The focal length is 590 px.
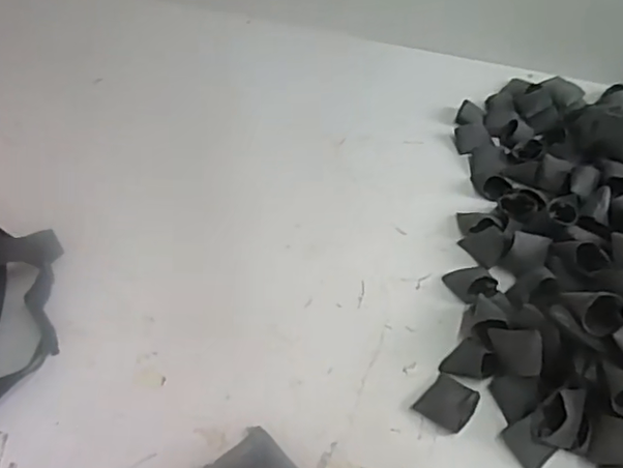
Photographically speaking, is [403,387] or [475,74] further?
[475,74]

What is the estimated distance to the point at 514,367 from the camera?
506 millimetres

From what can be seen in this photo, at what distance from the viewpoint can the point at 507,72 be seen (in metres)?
0.888

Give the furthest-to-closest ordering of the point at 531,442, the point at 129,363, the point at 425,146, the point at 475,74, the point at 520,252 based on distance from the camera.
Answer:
the point at 475,74, the point at 425,146, the point at 520,252, the point at 129,363, the point at 531,442

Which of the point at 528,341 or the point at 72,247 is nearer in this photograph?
the point at 528,341

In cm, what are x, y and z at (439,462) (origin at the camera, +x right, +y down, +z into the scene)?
(9.6, 17.4, 47.8)

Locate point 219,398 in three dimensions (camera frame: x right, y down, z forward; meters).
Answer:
(-0.079, 0.139, 0.506)

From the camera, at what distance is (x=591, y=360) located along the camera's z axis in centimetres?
48.7

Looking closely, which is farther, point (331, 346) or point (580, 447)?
point (331, 346)

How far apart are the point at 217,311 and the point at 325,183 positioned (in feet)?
0.719

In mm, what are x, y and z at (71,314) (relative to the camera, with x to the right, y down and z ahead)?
(-228, 76, 547)

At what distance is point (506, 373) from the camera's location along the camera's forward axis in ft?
1.682

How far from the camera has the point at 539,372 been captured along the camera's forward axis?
0.498 meters

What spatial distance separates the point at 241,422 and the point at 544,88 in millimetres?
567

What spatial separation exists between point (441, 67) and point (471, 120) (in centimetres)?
15.3

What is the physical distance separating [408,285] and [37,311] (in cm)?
35.5

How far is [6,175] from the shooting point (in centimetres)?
71.0

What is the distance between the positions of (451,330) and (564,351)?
0.097 meters

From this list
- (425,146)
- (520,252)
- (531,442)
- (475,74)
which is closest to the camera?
(531,442)

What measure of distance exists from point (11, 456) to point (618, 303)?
19.06 inches

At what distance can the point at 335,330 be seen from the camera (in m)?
0.556

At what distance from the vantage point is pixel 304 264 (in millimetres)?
612

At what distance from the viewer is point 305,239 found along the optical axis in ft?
2.092
